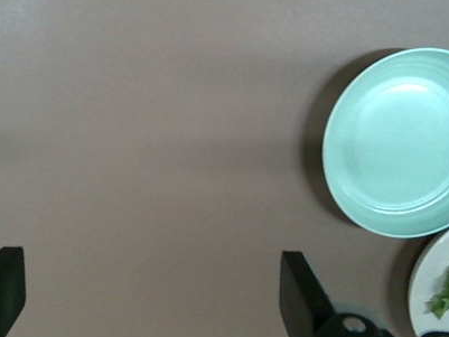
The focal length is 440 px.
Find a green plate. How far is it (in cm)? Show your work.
Location: (417, 131)
Opposite edges: (415, 49), (415, 235)
Span in the image = 235 − 49 = 186 px
True span ≈ 19.5 cm
Depth = focal length × true span / span in the image = 440 × 19.5 / 186 = 46.1 cm
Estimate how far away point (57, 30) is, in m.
0.41
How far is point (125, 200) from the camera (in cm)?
44.6
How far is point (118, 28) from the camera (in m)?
0.42
